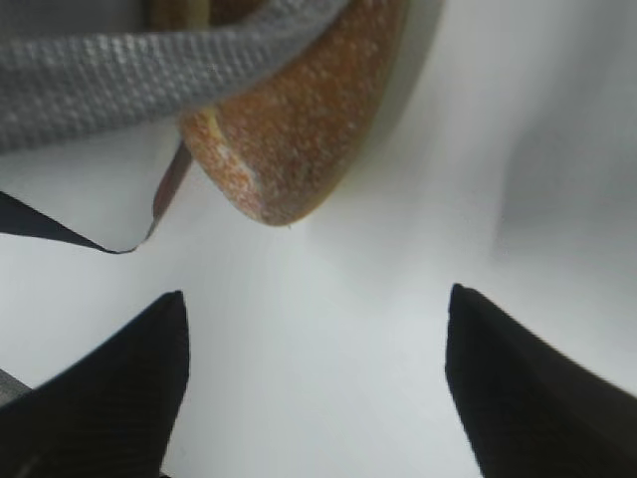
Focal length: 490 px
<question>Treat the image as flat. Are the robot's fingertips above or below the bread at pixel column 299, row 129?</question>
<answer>Below</answer>
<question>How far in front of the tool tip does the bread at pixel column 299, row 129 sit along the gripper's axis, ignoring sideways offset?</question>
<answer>Around 1.8 centimeters</answer>
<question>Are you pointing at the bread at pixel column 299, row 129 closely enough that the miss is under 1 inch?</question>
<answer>No</answer>
